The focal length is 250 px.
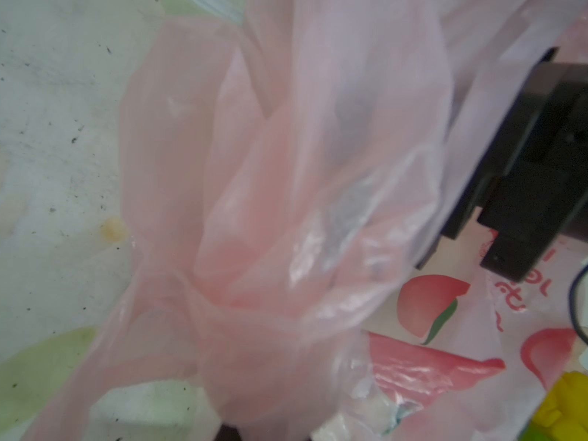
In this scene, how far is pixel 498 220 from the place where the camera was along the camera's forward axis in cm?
8.9

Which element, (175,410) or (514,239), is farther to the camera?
(175,410)

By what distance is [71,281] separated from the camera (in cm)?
11.1

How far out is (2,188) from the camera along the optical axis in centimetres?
10.0

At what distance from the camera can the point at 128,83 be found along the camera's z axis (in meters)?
0.137

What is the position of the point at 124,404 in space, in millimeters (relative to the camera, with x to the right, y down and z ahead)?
(-85, 86, 117)

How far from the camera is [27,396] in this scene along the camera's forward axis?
9.8 centimetres

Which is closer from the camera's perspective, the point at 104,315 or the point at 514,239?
the point at 514,239

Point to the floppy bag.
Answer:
(263, 172)

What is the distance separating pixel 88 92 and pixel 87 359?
13.2cm

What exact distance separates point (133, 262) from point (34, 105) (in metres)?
0.090

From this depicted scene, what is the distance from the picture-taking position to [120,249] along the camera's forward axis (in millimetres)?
124

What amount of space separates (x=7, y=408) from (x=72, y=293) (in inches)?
1.86

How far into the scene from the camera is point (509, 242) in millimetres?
93

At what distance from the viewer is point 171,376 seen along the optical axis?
0.405ft

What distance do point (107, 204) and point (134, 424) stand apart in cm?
10.7

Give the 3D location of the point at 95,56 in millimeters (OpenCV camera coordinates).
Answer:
(-115, -89, 128)
